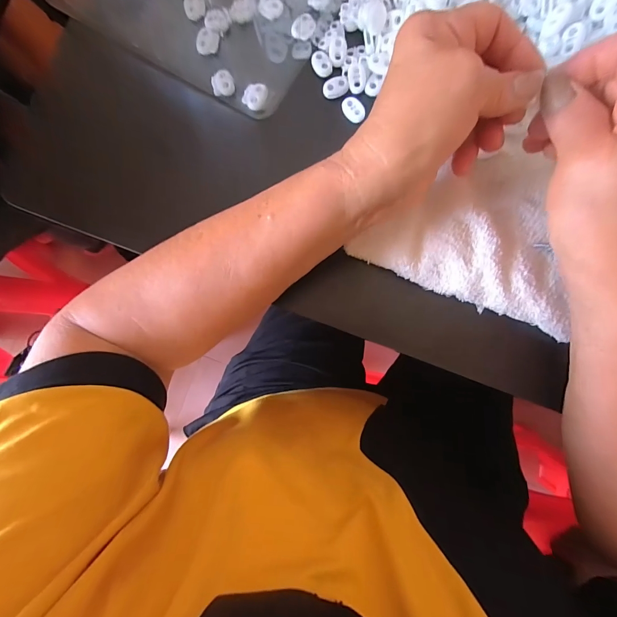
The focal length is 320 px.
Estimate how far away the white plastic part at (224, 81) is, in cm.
28.3
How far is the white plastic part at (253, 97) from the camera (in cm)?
28.2
